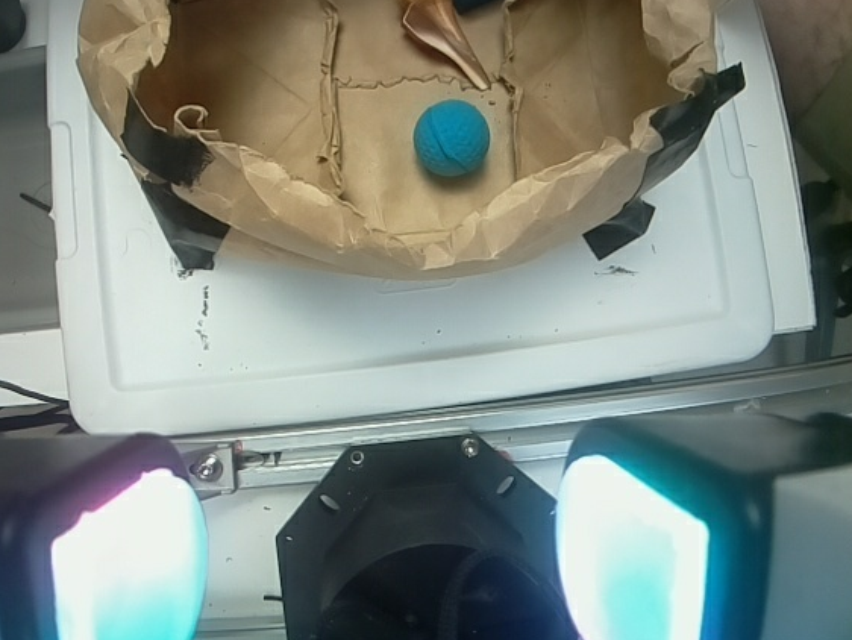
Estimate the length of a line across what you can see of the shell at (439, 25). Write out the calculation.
Actual size ~ 2.8 cm
Edge pixels: (411, 38), (458, 17)
Size in pixels = sqrt((458 - 411)**2 + (38 - 17)**2) = 51 px
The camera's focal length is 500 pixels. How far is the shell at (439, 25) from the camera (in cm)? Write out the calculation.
Distance = focal length * actual size / size in pixels = 500 * 2.8 / 51 = 27.5 cm
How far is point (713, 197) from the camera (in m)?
0.276
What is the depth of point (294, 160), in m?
0.285
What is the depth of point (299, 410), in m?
0.276
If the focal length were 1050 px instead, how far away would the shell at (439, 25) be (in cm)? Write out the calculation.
Distance = focal length * actual size / size in pixels = 1050 * 2.8 / 51 = 57.6 cm
